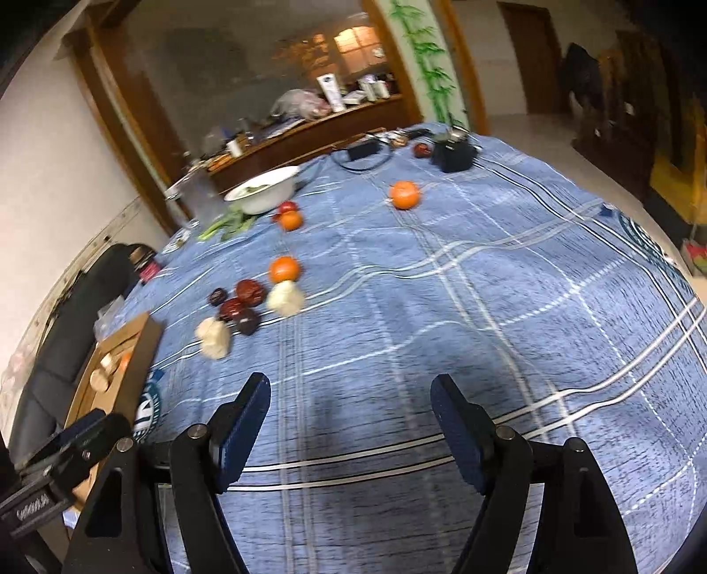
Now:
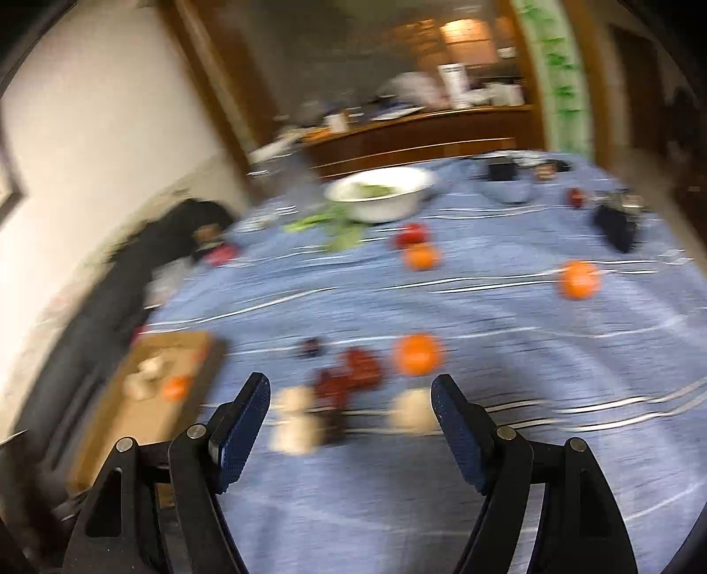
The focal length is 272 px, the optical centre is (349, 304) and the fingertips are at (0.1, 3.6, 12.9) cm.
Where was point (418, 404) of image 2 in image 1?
[280, 291]
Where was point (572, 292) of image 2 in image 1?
[399, 202]
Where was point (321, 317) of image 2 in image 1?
[225, 279]
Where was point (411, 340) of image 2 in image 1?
[277, 260]
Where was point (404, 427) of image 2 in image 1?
[274, 308]
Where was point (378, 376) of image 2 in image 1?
[262, 293]
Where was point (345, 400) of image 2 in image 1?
[240, 312]
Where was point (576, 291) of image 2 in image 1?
[401, 200]
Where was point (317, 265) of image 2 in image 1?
[220, 249]
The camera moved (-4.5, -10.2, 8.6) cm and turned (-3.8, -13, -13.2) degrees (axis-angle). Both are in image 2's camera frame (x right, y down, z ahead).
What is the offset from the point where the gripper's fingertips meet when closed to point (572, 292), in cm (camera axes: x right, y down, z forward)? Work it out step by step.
Match in image 1: (399, 202)
Lens distortion: noticeable, but triangulation still works here
Without the rotation = (399, 202) rotated by (3.8, 13, 13.2) degrees = (496, 195)
Shift in y = 195 − 292 = -97 px
Pixels from centre = 195 − 304 = -109 px
Depth = (focal length × move down − pixels from centre × move ahead) ÷ shift = (272 × (-10.2) − (-109) × 8.6) ÷ (-97) = (-2774.4 − (-937.4)) ÷ (-97) = -1837 ÷ (-97) = 18.9 cm
Right of the camera ≈ 20.7 cm
Down from the camera ≈ -1.1 cm
Offset = (right, down, depth) − fingertips = (20.7, -1.1, 18.9) − (0.1, 3.6, 12.9) = (20.6, -4.7, 6.0) cm
Between the fingers? no
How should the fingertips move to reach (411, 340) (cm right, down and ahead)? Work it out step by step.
Match in image 1: (277, 260)
Lens distortion: small
Without the rotation = (277, 260) rotated by (3.8, 13, 13.2) degrees = (353, 235)
Shift in y = 235 − 340 = -105 px
Pixels from centre = 235 − 304 = -69 px
Depth = (focal length × move down − pixels from centre × move ahead) ÷ shift = (272 × (-10.2) − (-69) × 8.6) ÷ (-105) = (-2774.4 − (-593.4)) ÷ (-105) = -2181 ÷ (-105) = 20.8 cm
Right of the camera ≈ 4.9 cm
Down from the camera ≈ 2.8 cm
Offset = (right, down, depth) − fingertips = (4.9, 2.8, 20.8) − (0.1, 3.6, 12.9) = (4.8, -0.8, 7.9) cm
Between the fingers? no
